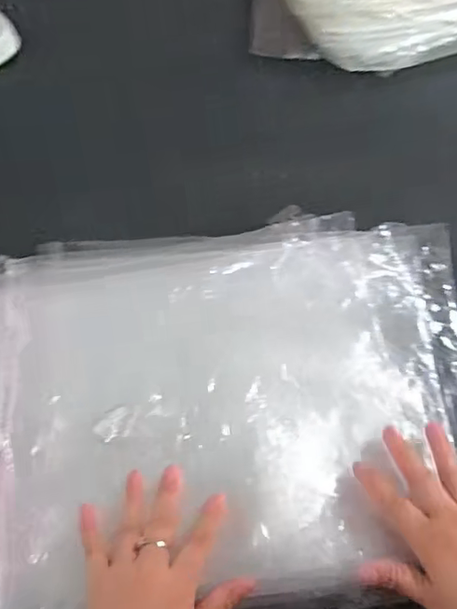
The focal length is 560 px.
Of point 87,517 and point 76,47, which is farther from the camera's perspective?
point 76,47

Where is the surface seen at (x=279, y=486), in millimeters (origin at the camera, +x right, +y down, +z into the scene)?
(41, 148, 434)

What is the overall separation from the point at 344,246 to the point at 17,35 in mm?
517

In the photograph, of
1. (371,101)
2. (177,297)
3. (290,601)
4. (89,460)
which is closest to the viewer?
(290,601)

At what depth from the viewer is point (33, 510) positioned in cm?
42.6

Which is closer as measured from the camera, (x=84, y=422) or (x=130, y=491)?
(x=130, y=491)

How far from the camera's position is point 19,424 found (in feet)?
1.537

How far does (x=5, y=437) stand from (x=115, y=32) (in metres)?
0.531

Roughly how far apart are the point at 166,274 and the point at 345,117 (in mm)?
335

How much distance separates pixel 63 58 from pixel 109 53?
5.7 cm

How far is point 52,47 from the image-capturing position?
0.750 metres

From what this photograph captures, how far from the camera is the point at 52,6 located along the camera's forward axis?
2.545 ft

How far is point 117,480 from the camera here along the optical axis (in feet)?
1.419

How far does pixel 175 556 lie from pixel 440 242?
0.368 m

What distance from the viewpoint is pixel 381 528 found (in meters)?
0.401

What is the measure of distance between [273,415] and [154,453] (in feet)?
0.346

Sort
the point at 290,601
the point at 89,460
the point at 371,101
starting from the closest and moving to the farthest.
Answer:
the point at 290,601
the point at 89,460
the point at 371,101

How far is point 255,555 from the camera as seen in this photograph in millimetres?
401

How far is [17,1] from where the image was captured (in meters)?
0.786

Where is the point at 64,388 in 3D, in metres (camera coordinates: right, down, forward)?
(-0.144, 0.075, 0.486)

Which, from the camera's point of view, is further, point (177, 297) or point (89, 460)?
point (177, 297)

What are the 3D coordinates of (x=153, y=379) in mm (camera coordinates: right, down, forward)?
(-67, 68, 492)

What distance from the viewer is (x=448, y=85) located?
69.9cm
